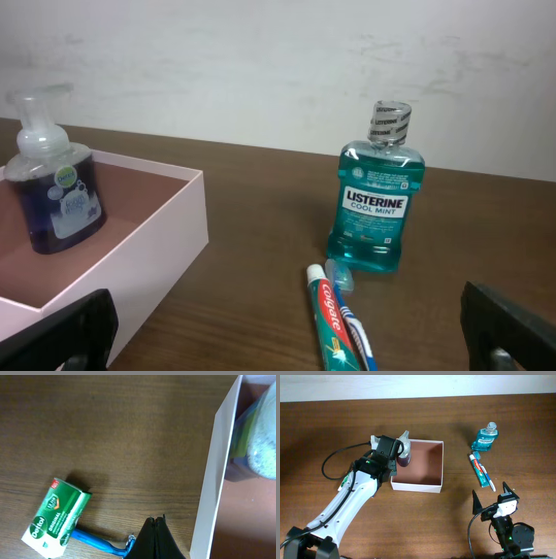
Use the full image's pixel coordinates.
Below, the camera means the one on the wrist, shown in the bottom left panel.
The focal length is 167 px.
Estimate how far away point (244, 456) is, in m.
0.133
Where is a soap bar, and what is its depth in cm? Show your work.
Location: (57, 524)
Edge pixels: (37, 510), (74, 528)
Size in pixels = √((74 − 37)² + (528 − 510)²) = 41 px
Physical size ≈ 5.2 cm
Depth = focal length × physical size ÷ size in pixels = 167 × 5.2 ÷ 41 = 21.2 cm
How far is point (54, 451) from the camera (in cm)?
25.5
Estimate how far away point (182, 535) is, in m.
0.218
